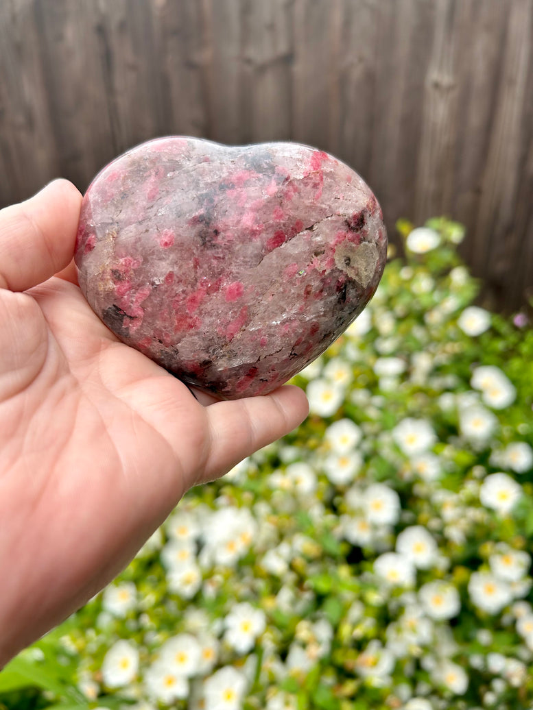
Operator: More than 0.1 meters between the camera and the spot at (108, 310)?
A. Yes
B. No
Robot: A
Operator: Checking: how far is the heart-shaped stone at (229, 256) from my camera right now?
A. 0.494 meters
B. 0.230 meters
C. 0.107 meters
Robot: B
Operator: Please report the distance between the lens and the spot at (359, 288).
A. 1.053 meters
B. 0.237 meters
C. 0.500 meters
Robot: B
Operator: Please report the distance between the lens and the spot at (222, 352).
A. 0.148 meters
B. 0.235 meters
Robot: B
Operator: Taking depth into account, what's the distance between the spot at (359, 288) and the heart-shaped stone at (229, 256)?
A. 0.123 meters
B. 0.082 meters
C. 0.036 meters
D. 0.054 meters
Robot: C
